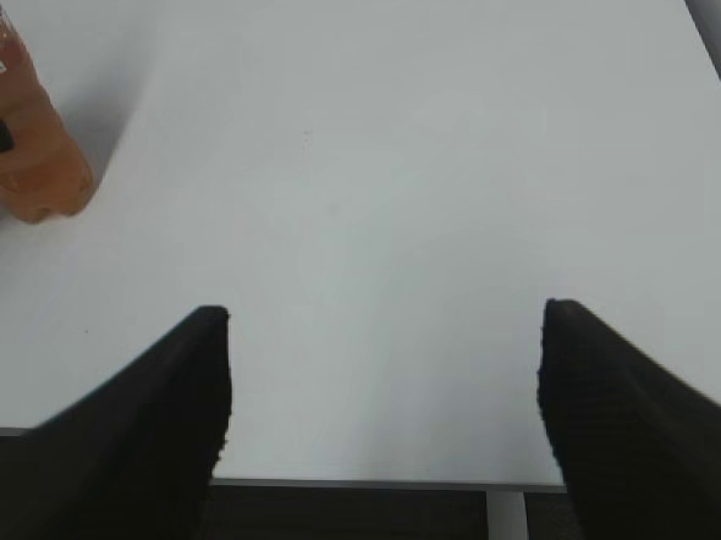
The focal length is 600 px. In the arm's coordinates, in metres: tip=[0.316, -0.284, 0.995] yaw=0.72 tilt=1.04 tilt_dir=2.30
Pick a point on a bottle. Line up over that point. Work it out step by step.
Bottle: pixel (44, 170)
Where the gripper would land: (392, 532)
Gap right in the picture ≈ -0.226 m
Gap up in the picture ≈ 0.217 m
Picture right, in the arm's axes = (cos(yaw), sin(yaw)) = (cos(0.72), sin(0.72)) = (0.752, 0.659)
Picture up, in the arm's axes = (-sin(yaw), cos(yaw)) = (-0.659, 0.752)
Move = gap right * picture right + gap up * picture up = -0.226 * (0.752, 0.659) + 0.217 * (-0.659, 0.752) = (-0.313, 0.014) m
New position = tip + move = (0.316, -0.284) + (-0.313, 0.014) = (0.003, -0.270) m
Distance to move = sqrt((-0.313)^2 + 0.014^2) = 0.313 m
Lined up before the move (within 0.02 m)? 0.313 >= 0.02, so no
